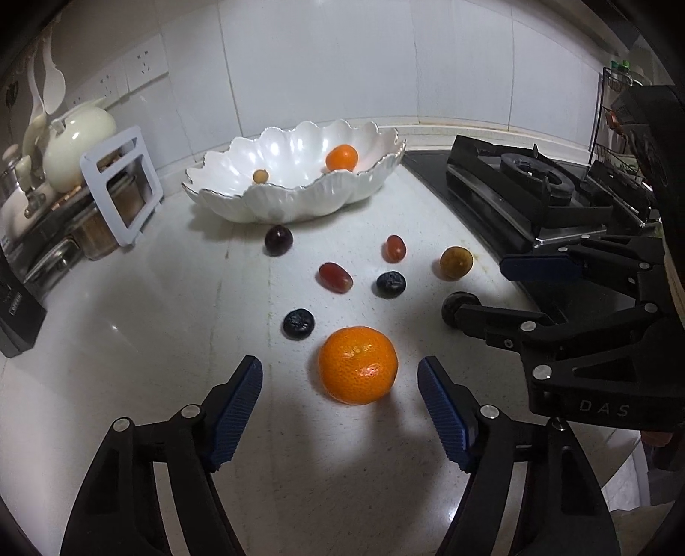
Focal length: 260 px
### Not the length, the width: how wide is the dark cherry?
It's about 2.7 cm across.

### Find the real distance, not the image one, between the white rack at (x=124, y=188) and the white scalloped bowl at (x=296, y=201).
I get 32.4 cm.

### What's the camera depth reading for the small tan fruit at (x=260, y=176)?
34.4 cm, roughly.

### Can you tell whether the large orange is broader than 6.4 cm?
No

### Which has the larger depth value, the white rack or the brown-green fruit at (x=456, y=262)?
the white rack

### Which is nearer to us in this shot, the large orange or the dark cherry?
Should be the large orange.

